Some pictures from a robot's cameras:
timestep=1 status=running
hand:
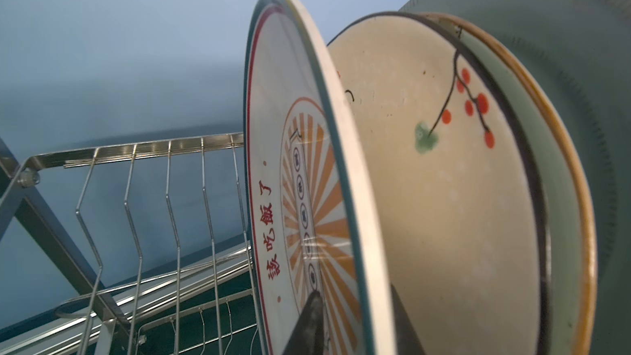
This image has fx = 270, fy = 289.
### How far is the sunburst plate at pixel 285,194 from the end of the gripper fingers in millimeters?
74 mm

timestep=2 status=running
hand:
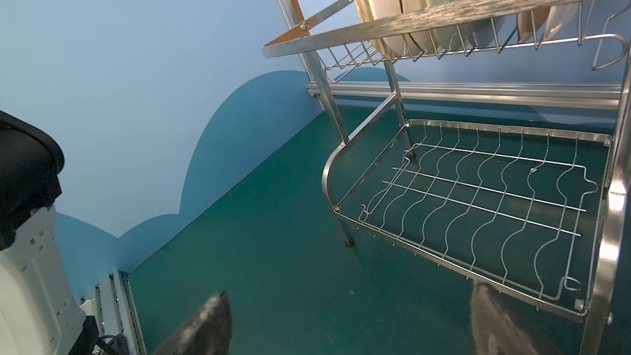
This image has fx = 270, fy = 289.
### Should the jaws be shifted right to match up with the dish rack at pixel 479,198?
Yep

